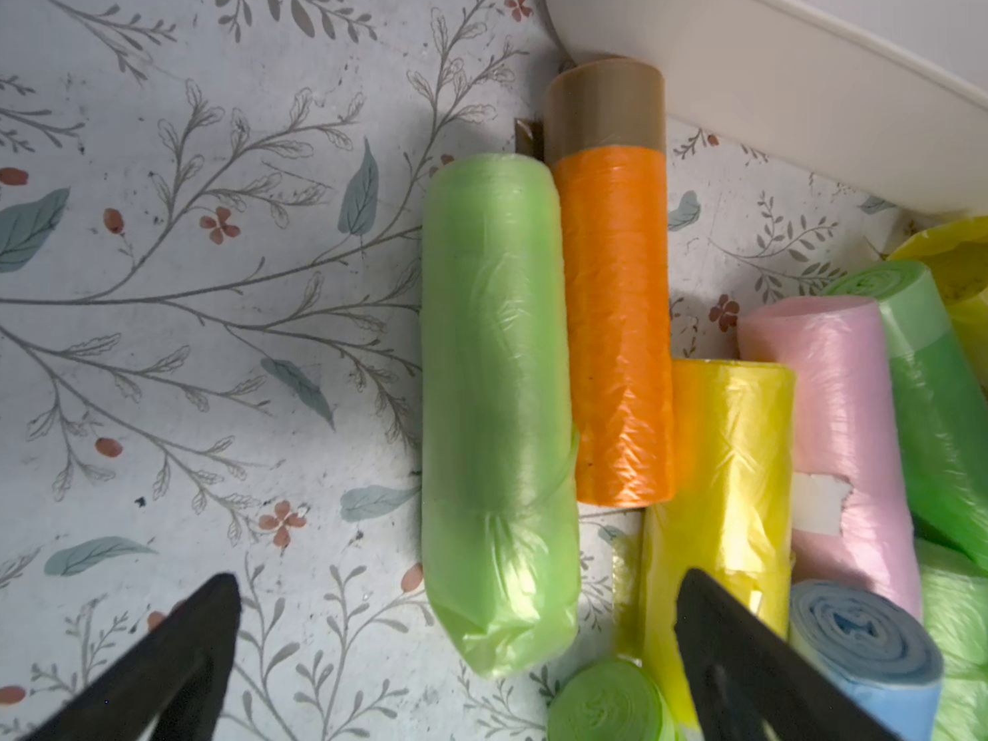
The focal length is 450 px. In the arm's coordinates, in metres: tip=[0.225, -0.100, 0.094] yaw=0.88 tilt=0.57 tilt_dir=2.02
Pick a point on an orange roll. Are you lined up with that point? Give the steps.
Orange roll: at (618, 330)
Spot straight below the gripper: (400, 489)
Error right in the image ≈ 0.068 m
Error up in the image ≈ 0.055 m
Image right, in the arm's axes = (cos(yaw), sin(yaw)) = (cos(0.88), sin(0.88)) = (0.637, 0.771)
Image up, in the arm's axes = (-sin(yaw), cos(yaw)) = (-0.771, 0.637)
Move = error right × image right + error up × image up = 0.068 × (0.637, 0.771) + 0.055 × (-0.771, 0.637) = (0.001, 0.087) m
Target = tip + move = (0.225, -0.100) + (0.001, 0.087) = (0.226, -0.013) m
Length of the move = √(0.001² + 0.087²) = 0.087 m
Lined up (within 0.02 m)? 0.087 ≥ 0.02, so no
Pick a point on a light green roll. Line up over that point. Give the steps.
Light green roll: at (495, 372)
Spot straight below the gripper: (400, 489)
Error right in the image ≈ 0.022 m
Error up in the image ≈ 0.043 m
Image right, in the arm's axes = (cos(yaw), sin(yaw)) = (cos(0.88), sin(0.88)) = (0.637, 0.771)
Image up, in the arm's axes = (-sin(yaw), cos(yaw)) = (-0.771, 0.637)
Move = error right × image right + error up × image up = 0.022 × (0.637, 0.771) + 0.043 × (-0.771, 0.637) = (-0.019, 0.044) m
Target = tip + move = (0.225, -0.100) + (-0.019, 0.044) = (0.206, -0.056) m
Length of the move = √((-0.019)² + 0.044²) = 0.048 m
Lined up to begin with (within 0.02 m)? 0.048 ≥ 0.02, so no
